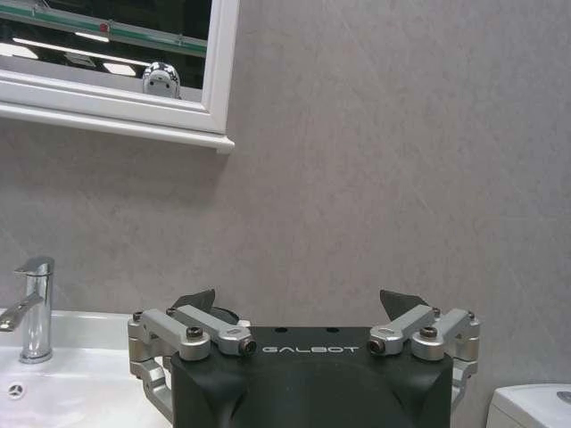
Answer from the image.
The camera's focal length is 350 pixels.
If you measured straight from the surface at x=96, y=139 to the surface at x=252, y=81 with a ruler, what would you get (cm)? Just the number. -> 34.2
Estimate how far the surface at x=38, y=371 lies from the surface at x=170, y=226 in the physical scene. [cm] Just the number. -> 34.5
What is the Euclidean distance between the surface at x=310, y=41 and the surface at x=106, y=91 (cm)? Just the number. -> 43.8
